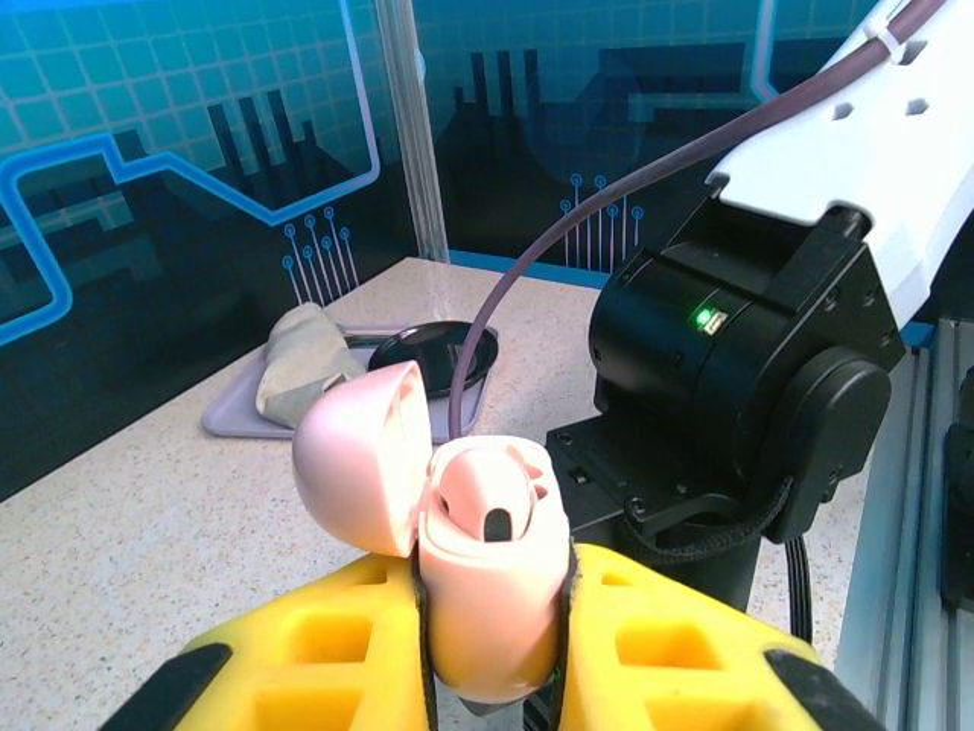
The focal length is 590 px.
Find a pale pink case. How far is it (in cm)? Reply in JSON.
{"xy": [373, 483], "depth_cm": 7.2}
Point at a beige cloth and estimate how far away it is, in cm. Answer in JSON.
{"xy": [309, 357], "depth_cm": 68.7}
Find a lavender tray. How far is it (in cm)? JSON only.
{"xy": [232, 418], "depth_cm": 65.1}
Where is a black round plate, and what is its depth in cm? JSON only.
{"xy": [434, 343], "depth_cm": 71.7}
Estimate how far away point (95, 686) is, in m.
0.406
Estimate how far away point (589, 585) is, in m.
0.077
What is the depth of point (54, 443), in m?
0.611
